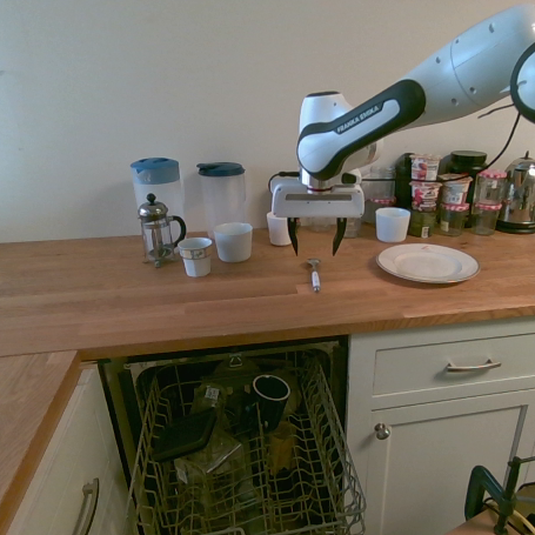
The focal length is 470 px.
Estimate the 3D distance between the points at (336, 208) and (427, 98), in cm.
36.2
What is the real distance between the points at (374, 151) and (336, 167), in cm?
10.7
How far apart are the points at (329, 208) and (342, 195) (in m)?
0.04
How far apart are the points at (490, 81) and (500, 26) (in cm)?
6.6
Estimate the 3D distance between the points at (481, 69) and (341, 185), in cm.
38.3
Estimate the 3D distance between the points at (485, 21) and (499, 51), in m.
0.06
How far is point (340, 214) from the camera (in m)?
1.02
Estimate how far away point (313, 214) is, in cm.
102.0
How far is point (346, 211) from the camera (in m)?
1.02
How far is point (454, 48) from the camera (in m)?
0.66
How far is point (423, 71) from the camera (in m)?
0.69
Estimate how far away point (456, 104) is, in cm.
68.5
